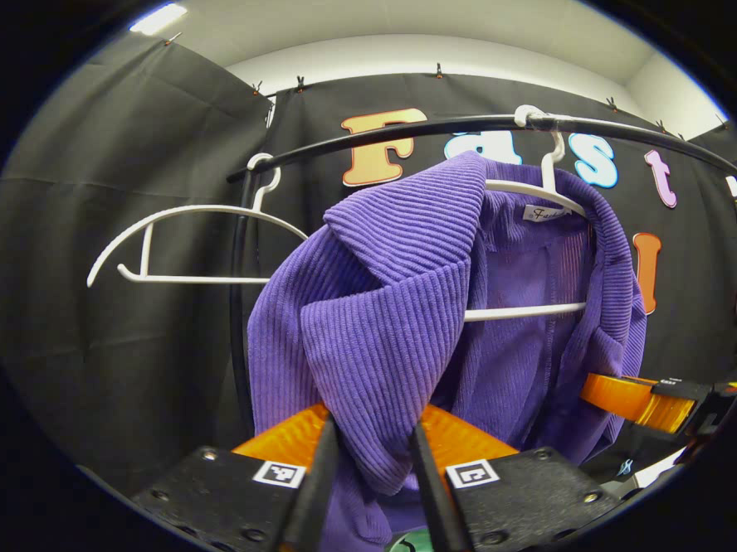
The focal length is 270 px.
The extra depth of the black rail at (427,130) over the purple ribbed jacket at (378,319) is 10.1 centimeters.
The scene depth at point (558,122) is 13.7 centimeters.
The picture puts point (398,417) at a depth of 9.6 centimeters.
